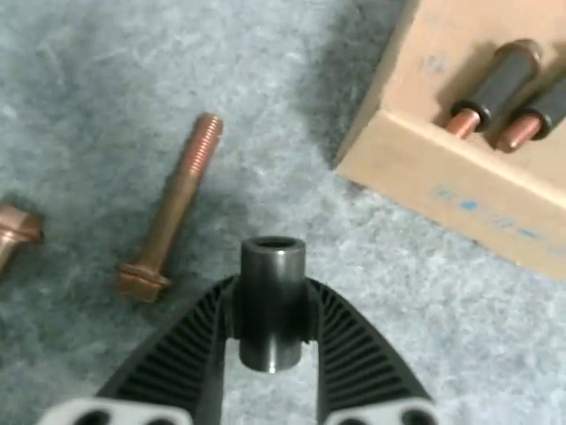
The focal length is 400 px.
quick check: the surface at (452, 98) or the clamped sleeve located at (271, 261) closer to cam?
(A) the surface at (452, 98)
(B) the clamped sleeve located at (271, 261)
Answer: B
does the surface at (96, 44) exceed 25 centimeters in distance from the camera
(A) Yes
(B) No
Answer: B
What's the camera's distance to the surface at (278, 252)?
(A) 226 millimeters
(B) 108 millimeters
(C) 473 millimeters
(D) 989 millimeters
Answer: B
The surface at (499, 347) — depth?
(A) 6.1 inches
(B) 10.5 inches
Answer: A
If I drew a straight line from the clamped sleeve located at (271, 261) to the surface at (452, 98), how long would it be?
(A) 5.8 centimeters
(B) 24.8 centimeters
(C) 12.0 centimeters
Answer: C
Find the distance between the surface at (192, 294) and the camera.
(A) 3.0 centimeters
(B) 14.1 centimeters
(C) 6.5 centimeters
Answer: B
